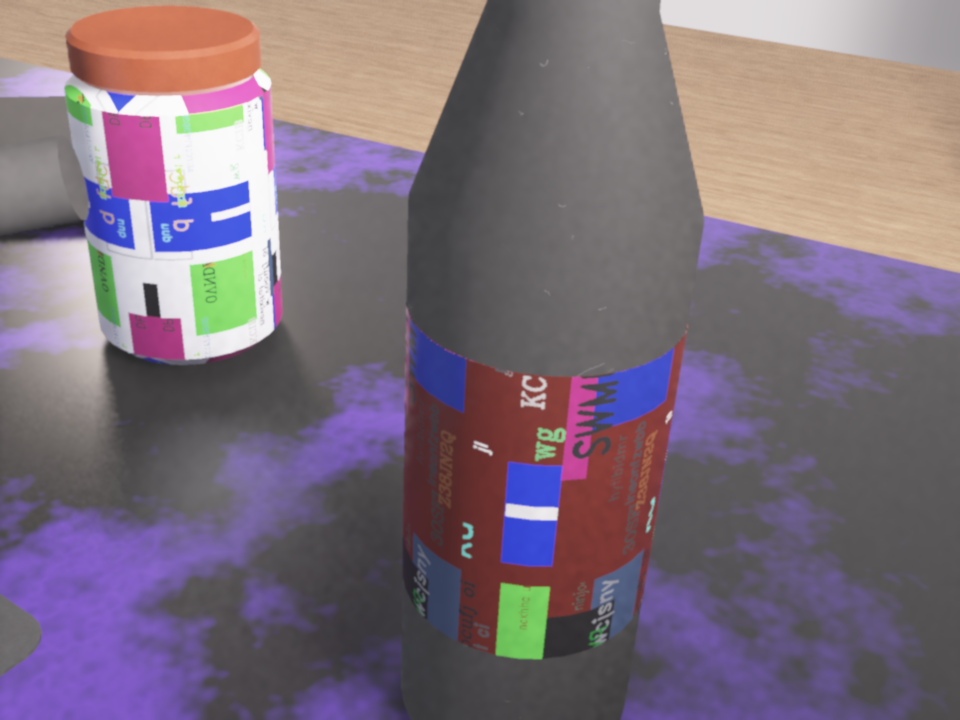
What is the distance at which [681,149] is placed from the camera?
0.676ft

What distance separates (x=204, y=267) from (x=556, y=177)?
0.234 meters

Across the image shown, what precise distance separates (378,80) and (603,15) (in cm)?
376.8

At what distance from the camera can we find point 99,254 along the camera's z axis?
1.322 feet

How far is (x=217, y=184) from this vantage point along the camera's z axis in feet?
1.266

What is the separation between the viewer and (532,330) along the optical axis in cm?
20.5

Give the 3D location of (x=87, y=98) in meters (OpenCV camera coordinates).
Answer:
(-0.133, -0.089, 0.372)

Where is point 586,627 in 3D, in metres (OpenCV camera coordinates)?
(0.024, 0.060, 0.247)

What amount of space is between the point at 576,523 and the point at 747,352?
244mm

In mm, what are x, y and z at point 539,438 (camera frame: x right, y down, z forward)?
(12, 15, 216)

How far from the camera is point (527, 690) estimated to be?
0.831ft

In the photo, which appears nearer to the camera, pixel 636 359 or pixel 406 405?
pixel 636 359

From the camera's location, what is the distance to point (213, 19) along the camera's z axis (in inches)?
15.69

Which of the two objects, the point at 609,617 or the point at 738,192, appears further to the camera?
the point at 738,192

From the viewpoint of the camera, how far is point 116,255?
0.397 meters

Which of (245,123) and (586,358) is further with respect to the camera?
(245,123)

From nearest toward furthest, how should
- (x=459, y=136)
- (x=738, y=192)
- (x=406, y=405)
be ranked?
(x=459, y=136) → (x=406, y=405) → (x=738, y=192)

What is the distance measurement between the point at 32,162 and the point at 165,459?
132mm

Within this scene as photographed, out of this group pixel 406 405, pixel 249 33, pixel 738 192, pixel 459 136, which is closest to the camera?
pixel 459 136

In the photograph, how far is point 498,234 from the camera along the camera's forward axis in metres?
0.199

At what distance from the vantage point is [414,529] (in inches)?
9.82

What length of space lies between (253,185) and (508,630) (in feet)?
0.712

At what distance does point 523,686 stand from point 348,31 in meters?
4.366
